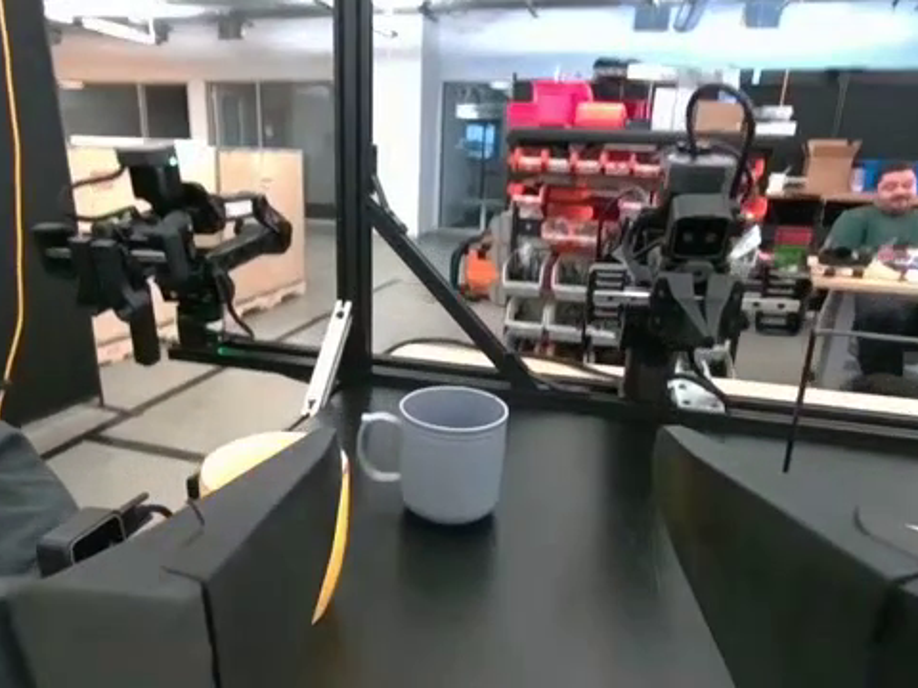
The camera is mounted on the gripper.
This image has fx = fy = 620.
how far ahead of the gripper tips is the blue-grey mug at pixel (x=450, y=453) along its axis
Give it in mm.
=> 305 mm or so.
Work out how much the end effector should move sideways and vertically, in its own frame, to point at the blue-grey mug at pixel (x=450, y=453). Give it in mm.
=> Move the gripper 3 mm to the left and 181 mm down.
